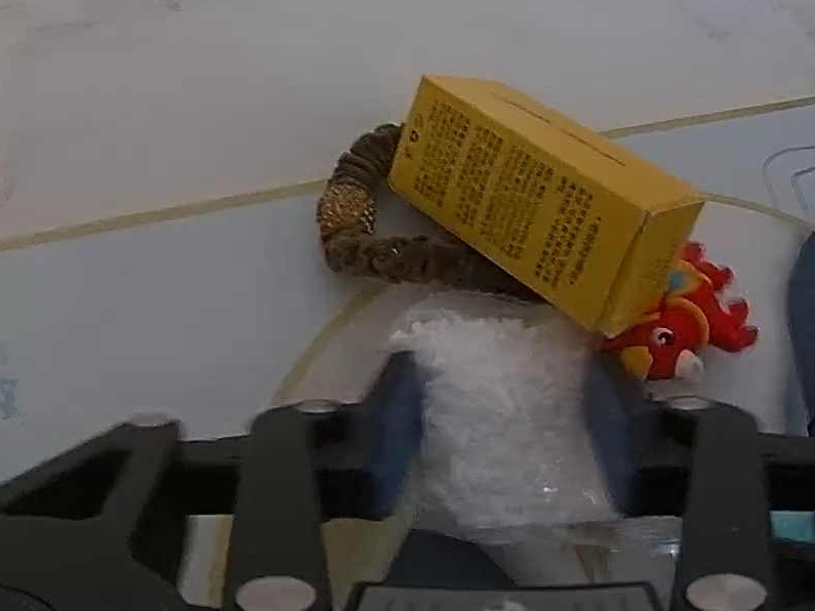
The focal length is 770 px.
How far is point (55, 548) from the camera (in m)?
0.060
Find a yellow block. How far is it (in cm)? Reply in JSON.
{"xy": [587, 222], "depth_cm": 16.5}
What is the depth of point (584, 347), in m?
0.163
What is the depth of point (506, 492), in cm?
14.0
